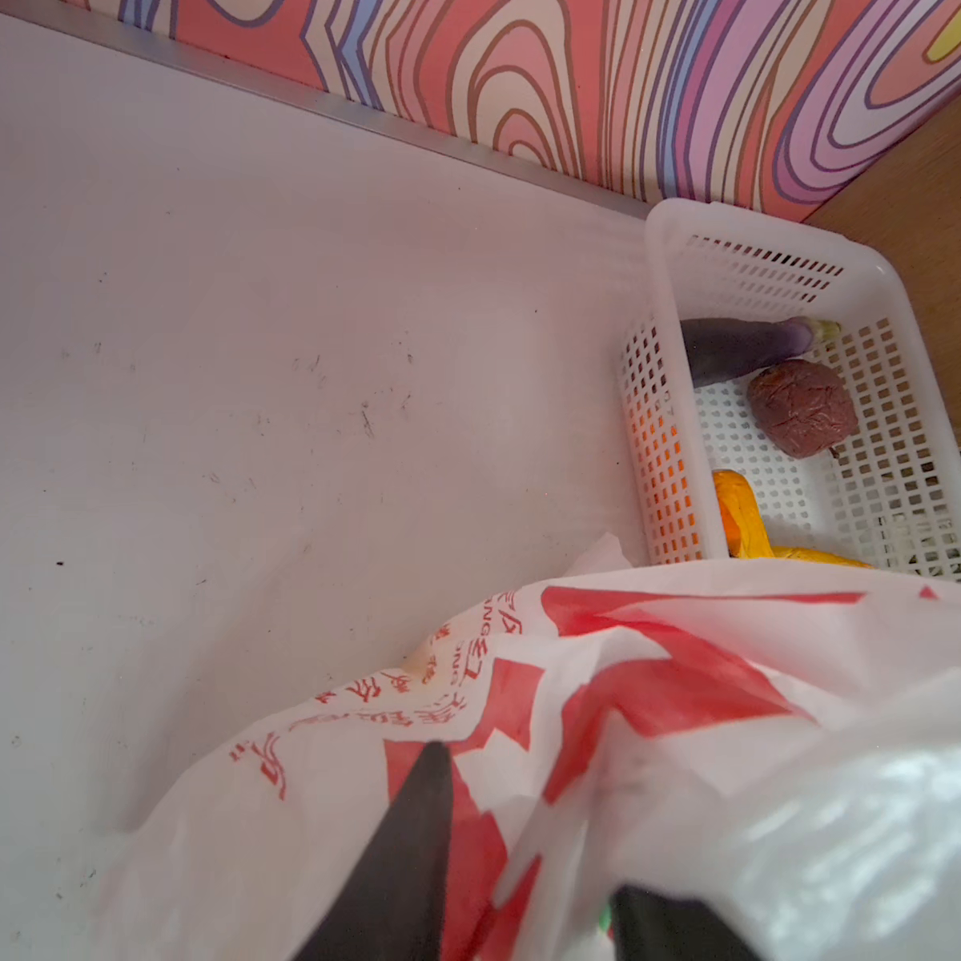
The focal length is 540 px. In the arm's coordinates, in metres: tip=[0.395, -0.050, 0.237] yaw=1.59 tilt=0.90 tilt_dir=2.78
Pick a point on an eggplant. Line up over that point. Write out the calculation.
Eggplant: at (743, 349)
Spot straight below the gripper: (342, 714)
Offset right in the image ≈ 0.269 m
Offset up in the image ≈ 0.244 m
Image right, in the arm's axes = (cos(yaw), sin(yaw)) = (cos(1.59), sin(1.59)) = (-0.019, 1.000)
Image up, in the arm's axes = (-sin(yaw), cos(yaw)) = (-1.000, -0.019)
Move = offset right × image right + offset up × image up = 0.269 × (-0.019, 1.000) + 0.244 × (-1.000, -0.019) = (-0.249, 0.264) m
New position = tip + move = (0.395, -0.050) + (-0.249, 0.264) = (0.146, 0.214) m
Distance to move = √((-0.249)² + 0.264²) = 0.363 m
Lined up to begin with (within 0.02 m)? 0.363 ≥ 0.02, so no
